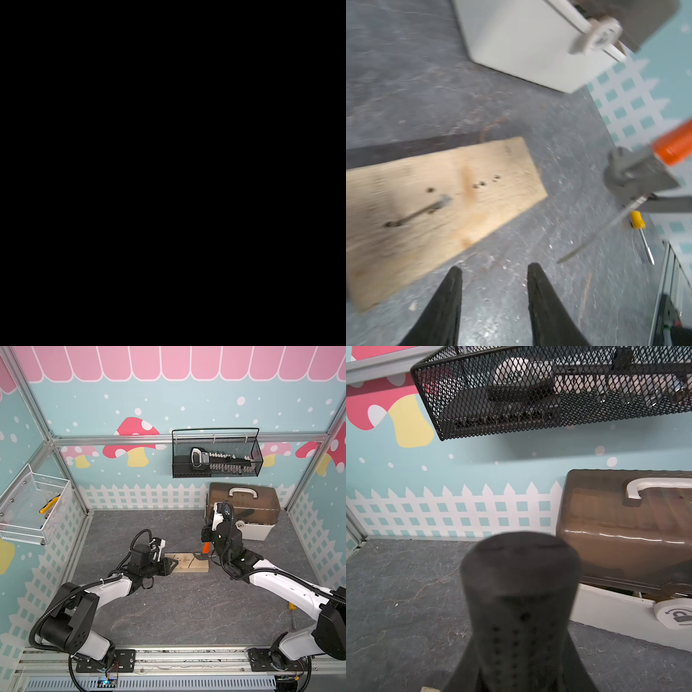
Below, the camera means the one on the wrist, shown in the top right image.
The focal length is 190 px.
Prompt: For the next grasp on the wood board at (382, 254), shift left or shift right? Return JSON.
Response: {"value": "left"}

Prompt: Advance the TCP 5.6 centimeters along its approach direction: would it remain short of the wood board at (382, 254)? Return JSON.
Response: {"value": false}

